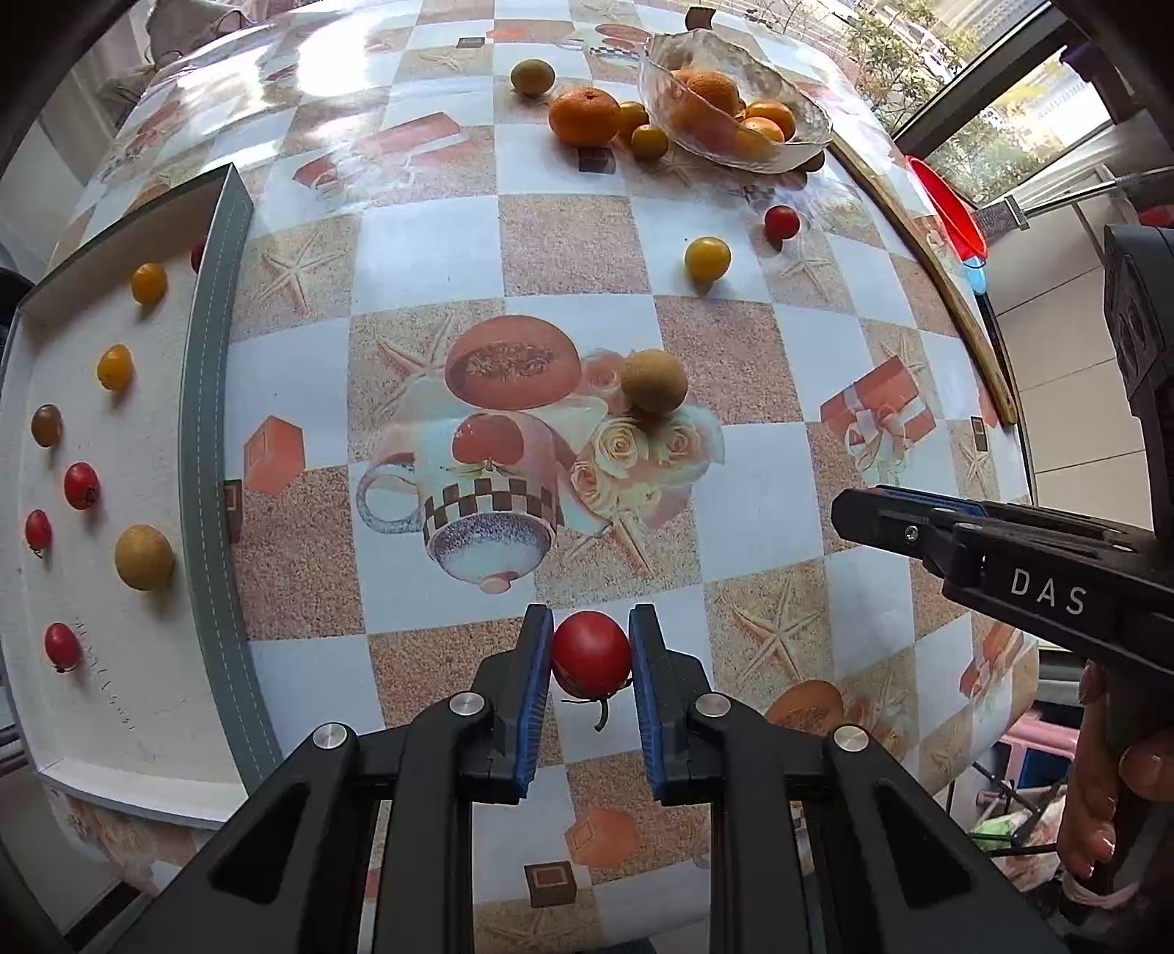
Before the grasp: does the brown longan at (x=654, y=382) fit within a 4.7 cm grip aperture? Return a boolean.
True
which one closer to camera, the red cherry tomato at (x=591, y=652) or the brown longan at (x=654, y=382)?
The red cherry tomato
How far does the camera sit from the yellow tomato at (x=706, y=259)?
17.9 cm
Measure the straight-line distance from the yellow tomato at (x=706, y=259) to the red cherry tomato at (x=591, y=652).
17.1 cm
